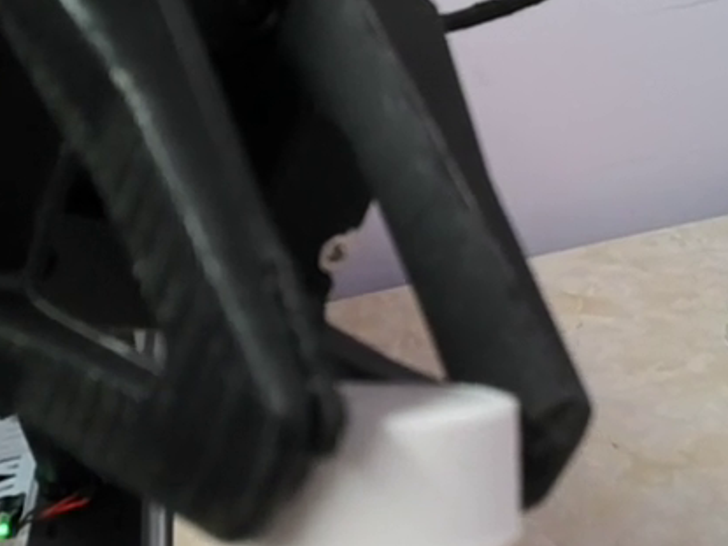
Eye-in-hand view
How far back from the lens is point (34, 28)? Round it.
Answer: I'd estimate 8 centimeters.
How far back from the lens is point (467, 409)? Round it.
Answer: I'd estimate 8 centimeters.
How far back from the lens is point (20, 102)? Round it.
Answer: I'd estimate 10 centimeters.
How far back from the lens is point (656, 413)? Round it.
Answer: I'd estimate 51 centimeters.
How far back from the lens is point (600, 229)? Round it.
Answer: I'd estimate 79 centimeters.
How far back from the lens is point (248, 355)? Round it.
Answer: I'd estimate 7 centimeters.
